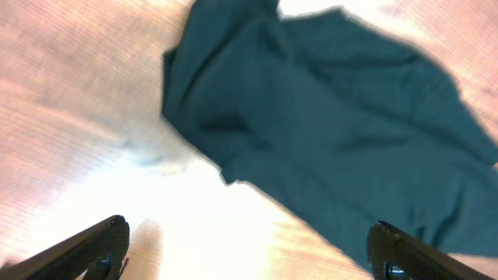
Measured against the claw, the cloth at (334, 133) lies right.
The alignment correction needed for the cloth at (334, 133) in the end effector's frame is 108 millimetres to the right and 59 millimetres down.
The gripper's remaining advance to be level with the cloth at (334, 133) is 219 millimetres.
